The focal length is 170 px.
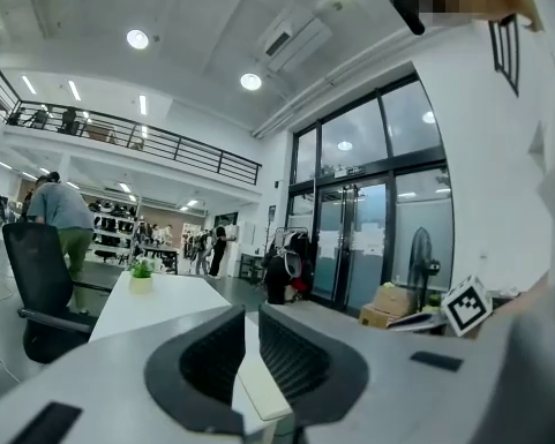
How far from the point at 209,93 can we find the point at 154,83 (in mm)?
1530

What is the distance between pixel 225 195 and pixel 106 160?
3203 mm

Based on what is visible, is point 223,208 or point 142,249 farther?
point 223,208

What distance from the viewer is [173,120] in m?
3.746

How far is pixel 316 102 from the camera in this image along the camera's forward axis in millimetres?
3760

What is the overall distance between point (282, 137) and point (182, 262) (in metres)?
4.764

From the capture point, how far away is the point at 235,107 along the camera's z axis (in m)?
4.407

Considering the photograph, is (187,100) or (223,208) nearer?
(187,100)

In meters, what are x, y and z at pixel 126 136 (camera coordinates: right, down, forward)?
(-3.706, -2.174, 3.076)

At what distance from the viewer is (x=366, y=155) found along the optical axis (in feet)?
10.338

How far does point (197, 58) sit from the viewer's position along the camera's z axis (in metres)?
3.057

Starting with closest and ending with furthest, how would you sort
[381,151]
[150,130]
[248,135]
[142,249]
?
1. [142,249]
2. [381,151]
3. [150,130]
4. [248,135]

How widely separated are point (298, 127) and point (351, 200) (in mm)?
2565

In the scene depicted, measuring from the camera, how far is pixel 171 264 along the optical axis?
3.297 meters

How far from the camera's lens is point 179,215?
18.004 ft

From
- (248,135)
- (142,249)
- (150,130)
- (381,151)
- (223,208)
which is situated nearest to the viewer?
(142,249)

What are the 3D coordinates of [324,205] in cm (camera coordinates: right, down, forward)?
(101.2, -34.0, 370.7)

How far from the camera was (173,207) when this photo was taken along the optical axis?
536.6cm

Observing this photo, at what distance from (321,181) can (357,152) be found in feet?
3.104

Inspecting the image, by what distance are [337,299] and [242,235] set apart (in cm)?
292.5

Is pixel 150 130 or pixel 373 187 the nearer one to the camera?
pixel 373 187

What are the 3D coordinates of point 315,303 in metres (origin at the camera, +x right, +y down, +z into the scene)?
(0.773, 1.597, 3.264)

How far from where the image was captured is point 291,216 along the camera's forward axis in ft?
14.401
